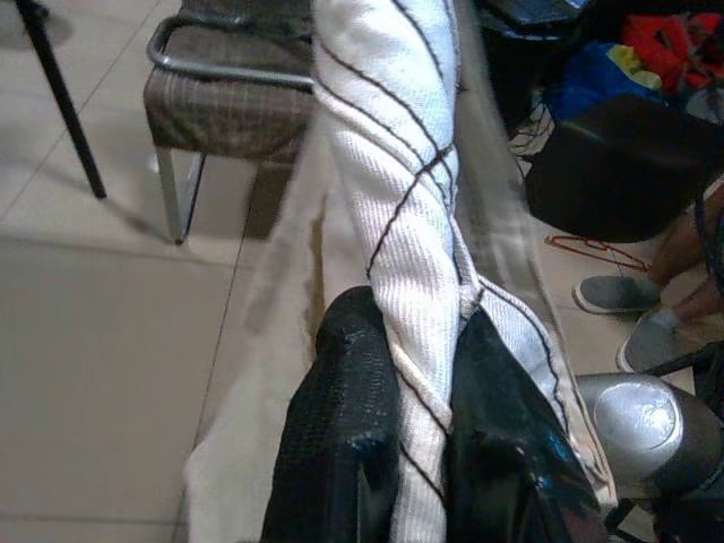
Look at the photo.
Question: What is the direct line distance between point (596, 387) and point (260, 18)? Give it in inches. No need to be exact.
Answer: It's about 38 in.

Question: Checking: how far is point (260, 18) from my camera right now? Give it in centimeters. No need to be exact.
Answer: The camera is 95 cm from point (260, 18).

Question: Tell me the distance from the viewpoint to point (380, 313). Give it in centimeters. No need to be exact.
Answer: Roughly 7 cm from the viewpoint.

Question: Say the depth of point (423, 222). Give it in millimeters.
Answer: 69 mm.

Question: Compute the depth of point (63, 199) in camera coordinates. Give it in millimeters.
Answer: Close to 1052 mm.

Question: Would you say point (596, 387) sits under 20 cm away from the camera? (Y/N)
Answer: N

